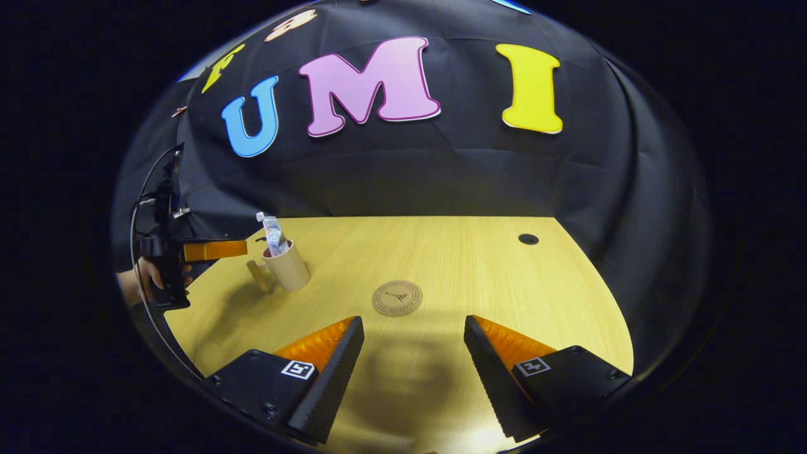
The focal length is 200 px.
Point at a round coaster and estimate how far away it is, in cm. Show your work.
Position in the image: (399, 295)
Edges: (372, 298), (422, 298)
Apparent size = 422 - 372 = 50 px
True size ≈ 9.0 cm
Depth = focal length · true size / apparent size = 200 · 9.0 / 50 = 36.0 cm
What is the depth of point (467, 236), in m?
0.504
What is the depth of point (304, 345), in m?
0.096
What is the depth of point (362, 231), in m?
0.603
